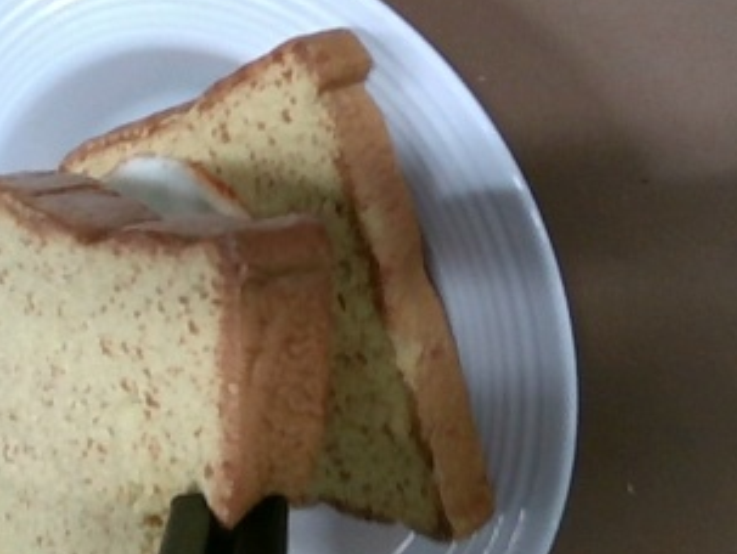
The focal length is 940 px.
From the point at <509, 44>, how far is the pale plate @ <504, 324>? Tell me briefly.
About 6.9 centimetres apart.

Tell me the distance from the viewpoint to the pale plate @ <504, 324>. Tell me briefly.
It's about 20.7 centimetres away.

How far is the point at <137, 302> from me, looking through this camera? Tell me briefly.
Looks like 15.8 centimetres.

